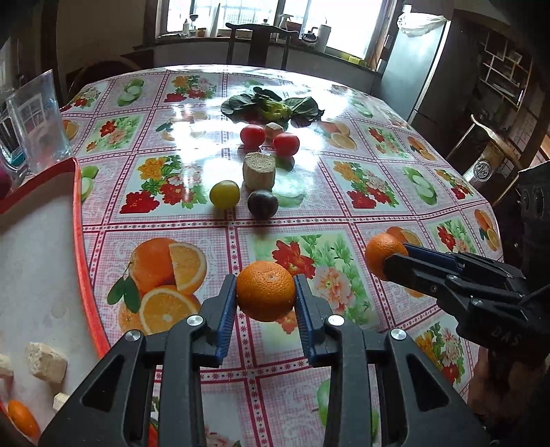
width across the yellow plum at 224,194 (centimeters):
3
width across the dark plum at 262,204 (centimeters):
3
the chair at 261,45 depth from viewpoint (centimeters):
99
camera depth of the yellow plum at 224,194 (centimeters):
18
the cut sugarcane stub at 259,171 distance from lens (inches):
8
